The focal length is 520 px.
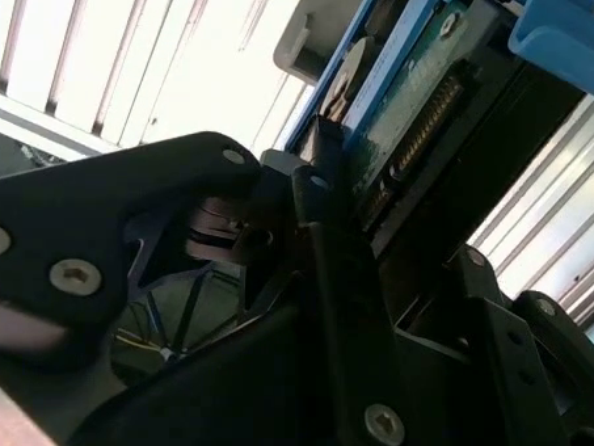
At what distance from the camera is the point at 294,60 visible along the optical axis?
15.34 inches

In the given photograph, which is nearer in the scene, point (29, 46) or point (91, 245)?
point (91, 245)

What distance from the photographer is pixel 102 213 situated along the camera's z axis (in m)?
0.082

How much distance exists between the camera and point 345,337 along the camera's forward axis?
0.247 feet

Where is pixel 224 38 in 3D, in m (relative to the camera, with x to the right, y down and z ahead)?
(-0.056, -0.144, 0.406)

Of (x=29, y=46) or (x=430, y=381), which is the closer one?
(x=430, y=381)

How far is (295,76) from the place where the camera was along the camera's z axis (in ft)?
1.349

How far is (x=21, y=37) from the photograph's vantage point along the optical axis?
416 millimetres

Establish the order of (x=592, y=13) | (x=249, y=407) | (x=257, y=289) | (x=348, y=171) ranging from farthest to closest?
1. (x=348, y=171)
2. (x=257, y=289)
3. (x=592, y=13)
4. (x=249, y=407)

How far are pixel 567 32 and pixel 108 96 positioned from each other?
41.6 cm

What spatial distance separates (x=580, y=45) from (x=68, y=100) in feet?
1.430

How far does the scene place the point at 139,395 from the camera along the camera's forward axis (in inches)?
2.53

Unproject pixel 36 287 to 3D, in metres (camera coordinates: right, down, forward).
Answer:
(-0.032, 0.008, 0.067)

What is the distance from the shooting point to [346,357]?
0.236ft

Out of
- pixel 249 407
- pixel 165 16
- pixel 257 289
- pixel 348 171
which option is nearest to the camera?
pixel 249 407

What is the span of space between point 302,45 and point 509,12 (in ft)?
1.015

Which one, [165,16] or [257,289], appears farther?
[165,16]

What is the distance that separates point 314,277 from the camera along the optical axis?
0.284ft

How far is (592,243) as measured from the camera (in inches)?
19.32

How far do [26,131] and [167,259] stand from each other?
421mm

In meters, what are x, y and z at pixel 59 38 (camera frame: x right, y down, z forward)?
(-0.186, -0.145, 0.415)

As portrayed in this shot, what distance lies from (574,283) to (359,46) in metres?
0.452

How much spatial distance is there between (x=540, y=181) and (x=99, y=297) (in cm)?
46.2
